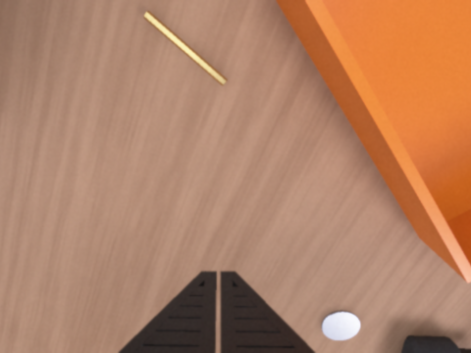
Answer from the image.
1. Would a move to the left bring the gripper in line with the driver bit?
Yes
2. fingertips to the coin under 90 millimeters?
No
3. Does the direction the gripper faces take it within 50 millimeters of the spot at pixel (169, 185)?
Yes
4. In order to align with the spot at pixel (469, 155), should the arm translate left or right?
Right
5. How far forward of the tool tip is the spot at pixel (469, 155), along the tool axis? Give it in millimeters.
70 millimeters
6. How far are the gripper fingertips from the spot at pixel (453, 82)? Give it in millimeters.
140 millimeters
